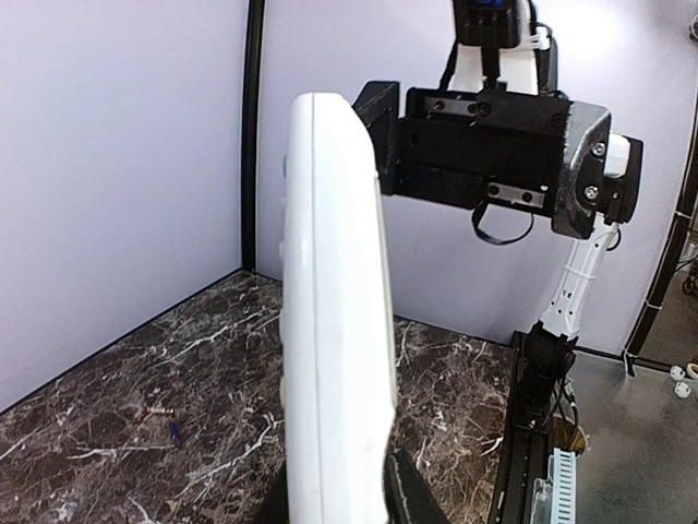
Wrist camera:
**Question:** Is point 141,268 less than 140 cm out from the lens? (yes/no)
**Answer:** Yes.

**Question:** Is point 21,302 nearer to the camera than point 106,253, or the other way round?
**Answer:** Point 21,302.

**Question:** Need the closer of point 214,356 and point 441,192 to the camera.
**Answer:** Point 441,192.

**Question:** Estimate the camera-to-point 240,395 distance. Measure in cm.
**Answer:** 56.4 cm.

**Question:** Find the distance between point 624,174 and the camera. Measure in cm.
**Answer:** 38.4 cm.

